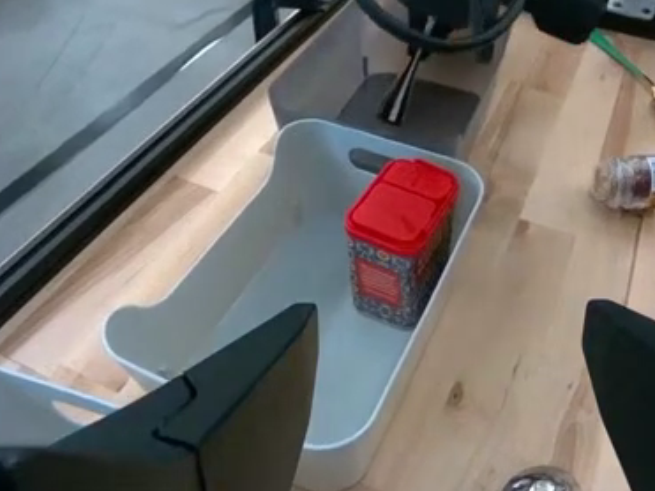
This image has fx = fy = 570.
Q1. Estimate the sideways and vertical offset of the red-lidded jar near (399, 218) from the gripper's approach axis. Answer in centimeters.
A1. Left: 1.2 cm, down: 4.8 cm

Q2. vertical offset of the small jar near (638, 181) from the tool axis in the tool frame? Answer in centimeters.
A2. Down: 5.8 cm

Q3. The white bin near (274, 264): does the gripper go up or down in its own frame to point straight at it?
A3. Down

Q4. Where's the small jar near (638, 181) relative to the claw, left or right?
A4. Right

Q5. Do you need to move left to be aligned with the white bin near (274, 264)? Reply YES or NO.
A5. YES

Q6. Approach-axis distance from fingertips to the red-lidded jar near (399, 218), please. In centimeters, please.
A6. 19.9 cm

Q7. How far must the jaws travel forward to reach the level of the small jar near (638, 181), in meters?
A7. 0.312 m

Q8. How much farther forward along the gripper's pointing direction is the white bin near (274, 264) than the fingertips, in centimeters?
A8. 26.4 cm

